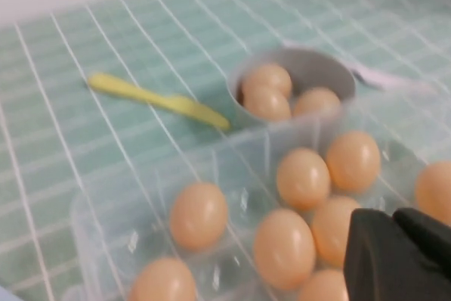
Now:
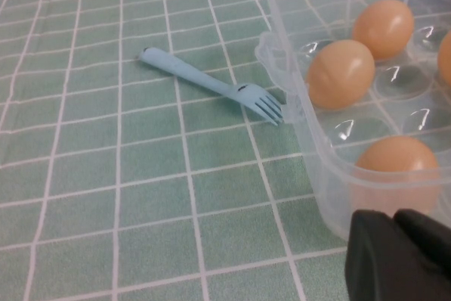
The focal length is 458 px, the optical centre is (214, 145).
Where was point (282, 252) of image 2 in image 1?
out of view
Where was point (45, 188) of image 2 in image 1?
out of view
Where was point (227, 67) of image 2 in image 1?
[42, 277]
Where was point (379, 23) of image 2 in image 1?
[195, 216]
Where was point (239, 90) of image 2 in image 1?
out of view
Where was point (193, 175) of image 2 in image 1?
out of view
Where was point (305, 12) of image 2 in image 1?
[119, 200]
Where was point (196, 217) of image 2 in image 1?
out of view
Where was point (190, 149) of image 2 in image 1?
out of view
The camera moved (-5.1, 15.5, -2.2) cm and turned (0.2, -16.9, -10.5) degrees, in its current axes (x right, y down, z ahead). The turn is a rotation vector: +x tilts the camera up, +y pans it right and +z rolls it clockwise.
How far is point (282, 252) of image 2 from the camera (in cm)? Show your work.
In image 1: out of view, so can't triangulate
Estimated depth ~ 25.5 cm
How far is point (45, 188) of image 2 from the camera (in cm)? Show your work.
In image 1: out of view, so can't triangulate
Estimated depth ~ 31.8 cm
